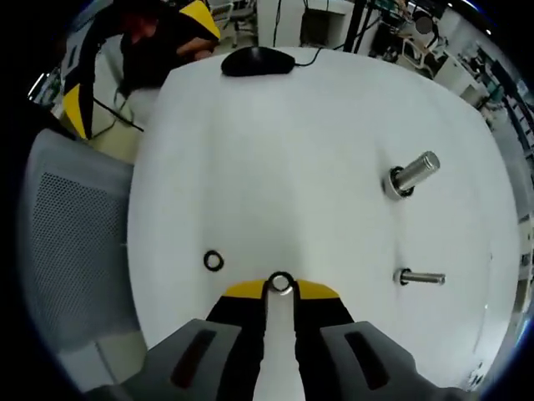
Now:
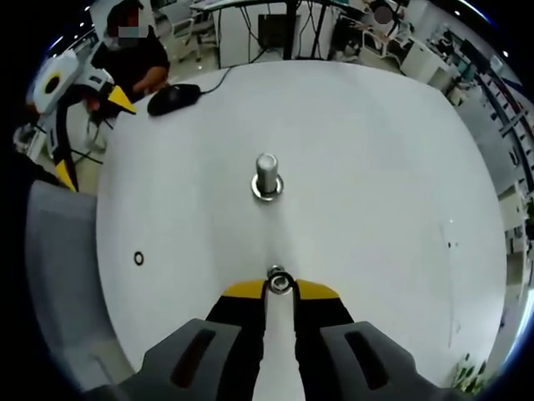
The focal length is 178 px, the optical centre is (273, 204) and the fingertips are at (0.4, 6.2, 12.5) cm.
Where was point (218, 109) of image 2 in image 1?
[308, 86]
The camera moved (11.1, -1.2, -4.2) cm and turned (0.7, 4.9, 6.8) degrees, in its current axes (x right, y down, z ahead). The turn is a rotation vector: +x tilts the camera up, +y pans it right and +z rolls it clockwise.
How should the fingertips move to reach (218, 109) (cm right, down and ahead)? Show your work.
In image 1: (308, 86)
Lens distortion: too large to triangulate
Depth: about 24.8 cm
Right of the camera: about -8.9 cm
Down from the camera: about -15.2 cm
From the fingertips = (right, down, depth) - fingertips = (-8.9, -15.2, 24.8) - (0.4, 6.2, 12.5) = (-9.3, -21.4, 12.3) cm
If I closed now, would that point be between the fingertips? no
